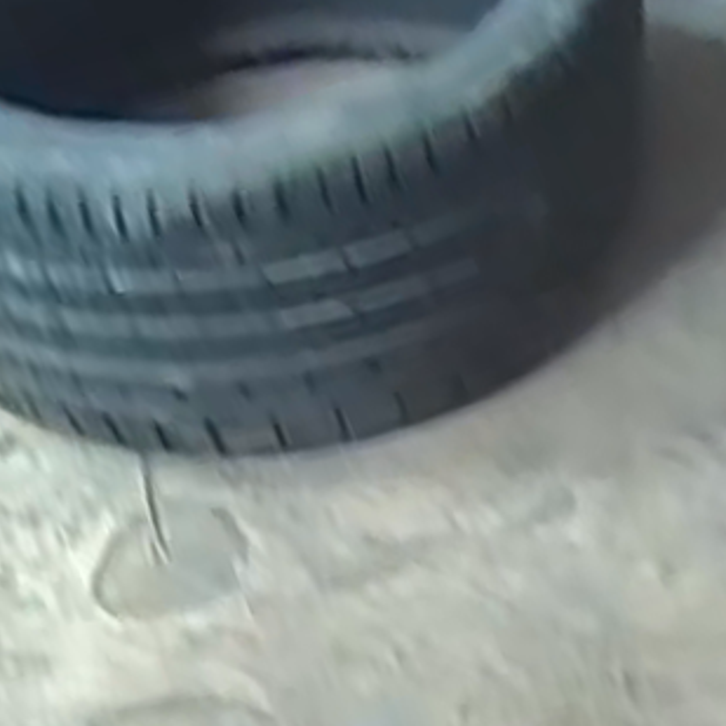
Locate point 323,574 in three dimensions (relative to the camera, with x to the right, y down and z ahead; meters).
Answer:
(-0.028, 0.146, 1.177)

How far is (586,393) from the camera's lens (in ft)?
4.23

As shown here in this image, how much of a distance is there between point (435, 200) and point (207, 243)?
15.9cm

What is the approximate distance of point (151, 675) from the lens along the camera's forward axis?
112.2 cm

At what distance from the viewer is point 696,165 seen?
140.4 centimetres

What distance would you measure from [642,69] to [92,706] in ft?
1.99

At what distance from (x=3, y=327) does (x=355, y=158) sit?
0.29 metres

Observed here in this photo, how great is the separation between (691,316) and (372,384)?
27.2cm

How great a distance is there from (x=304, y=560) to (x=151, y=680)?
14.0 cm

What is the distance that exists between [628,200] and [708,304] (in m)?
0.10

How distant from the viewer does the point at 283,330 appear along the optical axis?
3.888 feet

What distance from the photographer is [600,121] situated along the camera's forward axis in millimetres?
1252

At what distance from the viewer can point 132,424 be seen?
1236 mm

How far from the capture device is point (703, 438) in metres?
1.25

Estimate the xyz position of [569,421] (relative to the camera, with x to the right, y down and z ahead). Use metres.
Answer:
(0.154, 0.044, 1.274)

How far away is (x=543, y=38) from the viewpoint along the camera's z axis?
1189 mm

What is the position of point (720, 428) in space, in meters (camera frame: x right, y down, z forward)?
(0.264, 0.049, 1.260)

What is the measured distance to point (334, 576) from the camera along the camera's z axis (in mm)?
1175
